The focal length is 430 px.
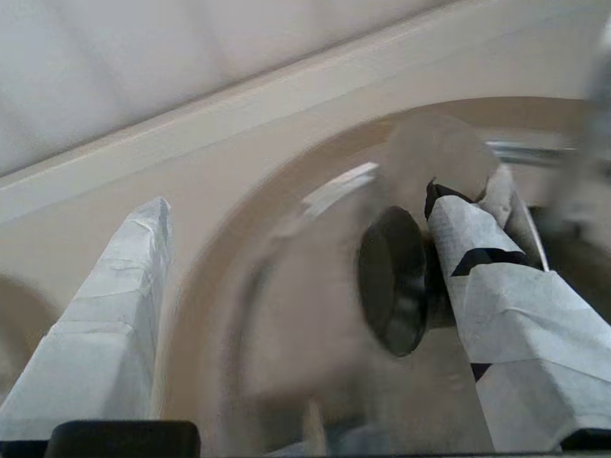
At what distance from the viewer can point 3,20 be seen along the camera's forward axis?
0.792 ft

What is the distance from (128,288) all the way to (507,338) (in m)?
0.072

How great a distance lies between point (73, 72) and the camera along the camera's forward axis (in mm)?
262

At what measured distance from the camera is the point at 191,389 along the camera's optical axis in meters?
0.170

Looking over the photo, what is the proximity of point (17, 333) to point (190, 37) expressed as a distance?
0.195 metres

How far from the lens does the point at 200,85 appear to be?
0.276 m

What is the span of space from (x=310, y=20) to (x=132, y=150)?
134 mm

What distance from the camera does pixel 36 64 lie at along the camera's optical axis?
0.263 meters

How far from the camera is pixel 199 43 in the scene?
10.40 inches

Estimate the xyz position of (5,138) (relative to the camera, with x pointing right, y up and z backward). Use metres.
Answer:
(-0.206, 0.063, -0.277)

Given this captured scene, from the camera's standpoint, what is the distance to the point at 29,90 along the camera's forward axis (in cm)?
26.4

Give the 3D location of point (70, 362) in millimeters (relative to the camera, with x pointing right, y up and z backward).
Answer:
(-38, -22, -67)

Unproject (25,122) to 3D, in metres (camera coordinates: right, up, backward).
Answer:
(-0.188, 0.072, -0.273)

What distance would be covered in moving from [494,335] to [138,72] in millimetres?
259

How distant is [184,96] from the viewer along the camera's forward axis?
0.280 m

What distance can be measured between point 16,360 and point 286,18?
237 mm

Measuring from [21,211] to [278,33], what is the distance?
197mm

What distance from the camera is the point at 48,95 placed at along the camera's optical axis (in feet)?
0.871
